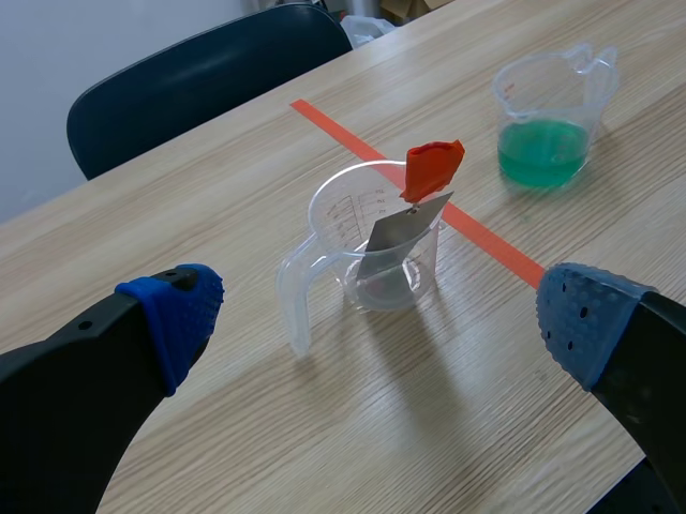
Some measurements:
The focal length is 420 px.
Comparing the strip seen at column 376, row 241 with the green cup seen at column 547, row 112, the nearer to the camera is the strip.
